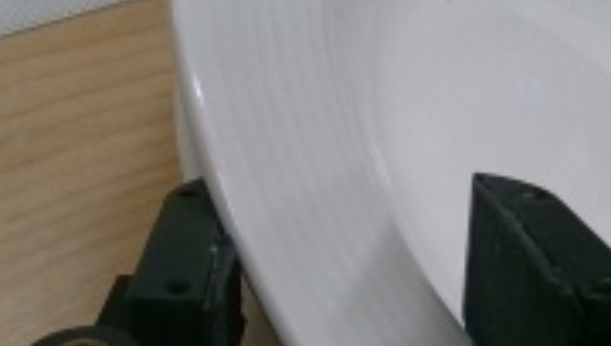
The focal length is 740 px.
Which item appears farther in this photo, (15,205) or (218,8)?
(15,205)

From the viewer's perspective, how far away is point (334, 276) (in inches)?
3.52

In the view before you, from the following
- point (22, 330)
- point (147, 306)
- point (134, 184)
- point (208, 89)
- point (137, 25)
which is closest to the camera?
point (147, 306)

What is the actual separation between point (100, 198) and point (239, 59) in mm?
85

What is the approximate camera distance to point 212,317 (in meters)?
0.073

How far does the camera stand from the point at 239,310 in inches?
3.55

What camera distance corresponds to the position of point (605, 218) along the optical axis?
0.567 feet

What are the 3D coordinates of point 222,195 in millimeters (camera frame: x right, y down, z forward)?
(-10, 3, 87)

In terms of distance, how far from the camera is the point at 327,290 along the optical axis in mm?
88

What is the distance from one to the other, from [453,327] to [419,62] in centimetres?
8.4

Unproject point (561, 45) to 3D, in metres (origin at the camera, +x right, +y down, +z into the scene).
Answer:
(0.064, -0.032, 0.186)

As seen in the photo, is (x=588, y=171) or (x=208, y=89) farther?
(x=588, y=171)

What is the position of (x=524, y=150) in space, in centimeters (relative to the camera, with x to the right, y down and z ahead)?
(5.0, -0.5, 16.8)

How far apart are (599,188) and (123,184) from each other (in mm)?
112

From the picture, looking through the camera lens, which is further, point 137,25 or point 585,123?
point 137,25

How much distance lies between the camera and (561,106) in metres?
0.178

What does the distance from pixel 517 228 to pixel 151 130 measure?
0.119 meters

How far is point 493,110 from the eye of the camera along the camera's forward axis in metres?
0.169

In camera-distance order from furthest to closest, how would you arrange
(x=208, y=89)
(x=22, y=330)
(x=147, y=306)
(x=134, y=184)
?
(x=134, y=184)
(x=22, y=330)
(x=208, y=89)
(x=147, y=306)

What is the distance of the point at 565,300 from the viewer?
75 mm

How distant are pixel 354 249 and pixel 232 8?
0.119 feet

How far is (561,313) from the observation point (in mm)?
75
